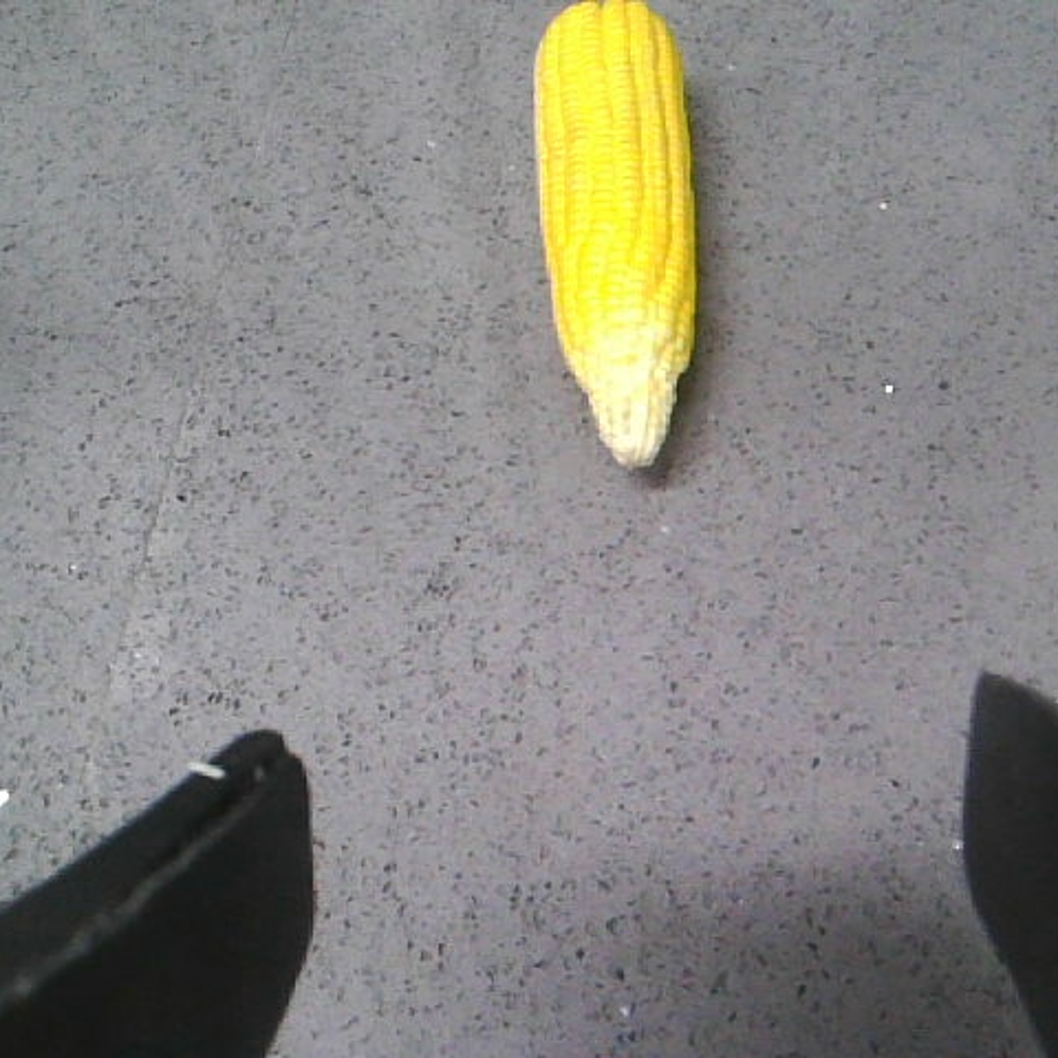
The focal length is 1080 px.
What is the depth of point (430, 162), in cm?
39.8
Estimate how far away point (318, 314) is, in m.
0.359
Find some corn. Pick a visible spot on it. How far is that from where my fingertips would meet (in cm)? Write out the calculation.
Where the fingertips would meet: at (651, 801), depth ~ 11.7 cm
Corn: at (613, 126), depth ~ 33.9 cm
Ahead = object depth - fingertip depth = 33.9 - 11.7 = 22.2 cm
Right of the fingertips ~ -0.6 cm
Down from the fingertips ~ -14.9 cm
Straight-line distance = sqrt(ahead**2 + right**2 + down**2) = sqrt(22.2**2 + (-0.6)**2 + (-14.9)**2) = 26.7 cm
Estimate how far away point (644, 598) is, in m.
0.304
